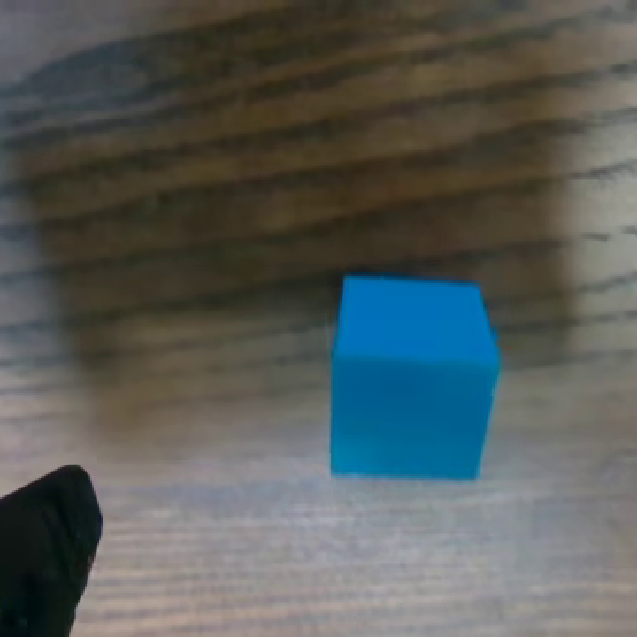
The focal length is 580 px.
The breadth of the blue cube at pixel (x=413, y=399) is about 0.026 meters.
The physical length of the blue cube at pixel (x=413, y=399) comes to roughly 0.036 meters.
From the lens, the blue cube at pixel (x=413, y=399) is about 0.091 meters away.
